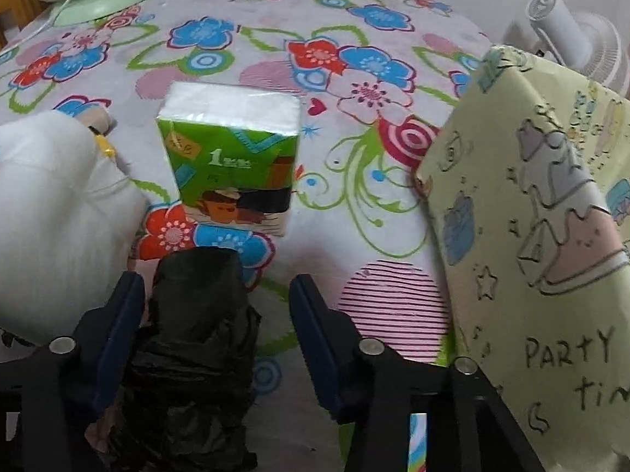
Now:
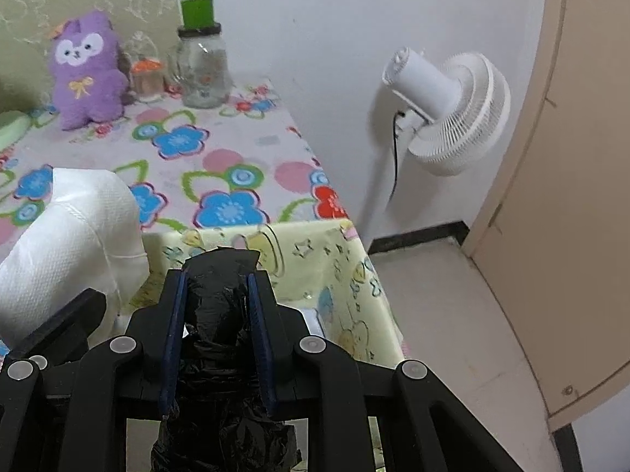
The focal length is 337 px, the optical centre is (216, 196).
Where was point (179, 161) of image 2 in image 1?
[397, 35]
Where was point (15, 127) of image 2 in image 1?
out of view
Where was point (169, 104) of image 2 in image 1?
out of view
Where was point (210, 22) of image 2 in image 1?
out of view
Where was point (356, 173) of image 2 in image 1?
hidden
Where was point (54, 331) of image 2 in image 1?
on the gripper
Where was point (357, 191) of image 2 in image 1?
hidden
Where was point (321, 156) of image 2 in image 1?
hidden
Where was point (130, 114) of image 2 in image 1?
out of view
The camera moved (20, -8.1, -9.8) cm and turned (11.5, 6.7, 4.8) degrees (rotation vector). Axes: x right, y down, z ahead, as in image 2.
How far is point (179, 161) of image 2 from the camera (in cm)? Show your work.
Same point in image 1: (397, 35)
Lens distortion: too large to triangulate
Estimated depth ≈ 45.3 cm
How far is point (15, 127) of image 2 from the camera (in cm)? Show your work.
Same point in image 1: out of view, so can't triangulate
Estimated depth ≈ 56.9 cm
